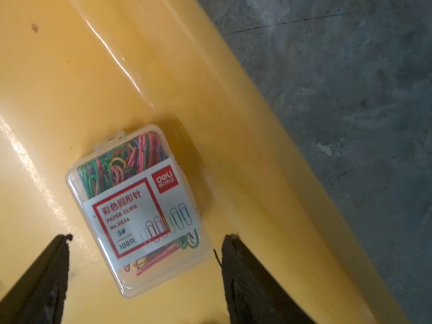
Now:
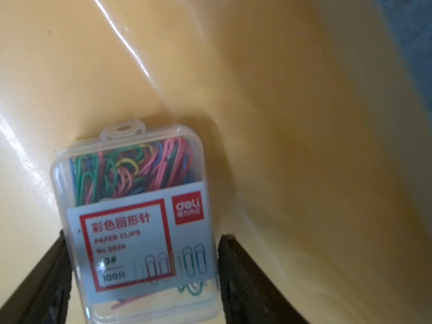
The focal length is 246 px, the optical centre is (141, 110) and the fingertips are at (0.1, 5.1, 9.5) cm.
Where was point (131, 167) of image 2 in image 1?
[120, 163]
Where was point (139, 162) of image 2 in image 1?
[125, 158]
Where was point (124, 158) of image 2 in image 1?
[114, 158]
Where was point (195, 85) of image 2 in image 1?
[170, 95]
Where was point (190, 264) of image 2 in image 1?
[178, 220]
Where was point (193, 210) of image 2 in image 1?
[169, 180]
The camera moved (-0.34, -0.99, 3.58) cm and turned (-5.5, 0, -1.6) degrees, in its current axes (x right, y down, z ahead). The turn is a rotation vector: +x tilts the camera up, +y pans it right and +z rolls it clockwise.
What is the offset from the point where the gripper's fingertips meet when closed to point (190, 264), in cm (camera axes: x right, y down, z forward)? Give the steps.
In image 1: (178, 220)
Lens distortion: small
Corrected for the turn = (178, 220) rotated by (5.5, 0, 1.6) degrees = (174, 194)
Parallax in y = 194 - 264 = -70 px
Pixels from centre = 194 - 110 = 84 px
Depth = (focal length * move down - pixels from centre * move ahead) / parallax = (246 * (-0.99) - 84 * 3.58) / (-70) = (-243.54 - 300.72) / (-70) = -544.26 / (-70) = 7.8 cm
Right of the camera ≈ 1.5 cm
Down from the camera ≈ 4.5 cm
Offset = (right, down, depth) - fingertips = (1.5, 4.5, 7.8) - (0.1, 5.1, 9.5) = (1.4, -0.6, -1.7) cm
Is that point where the fingertips would close? maybe
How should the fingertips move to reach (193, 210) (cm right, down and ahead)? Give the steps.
In image 1: (169, 180)
Lens distortion: small
Corrected for the turn = (169, 180) rotated by (5.5, 0, 1.6) degrees = (167, 156)
Parallax in y = 156 - 210 = -54 px
Pixels from centre = 156 - 110 = 46 px
Depth = (focal length * move down - pixels from centre * move ahead) / parallax = (246 * (-0.99) - 46 * 3.58) / (-54) = (-243.54 - 164.68) / (-54) = -408.22 / (-54) = 7.6 cm
Right of the camera ≈ 1.6 cm
Down from the camera ≈ 2.9 cm
Offset = (right, down, depth) - fingertips = (1.6, 2.9, 7.6) - (0.1, 5.1, 9.5) = (1.5, -2.2, -1.9) cm
Is that point where the fingertips would close? no
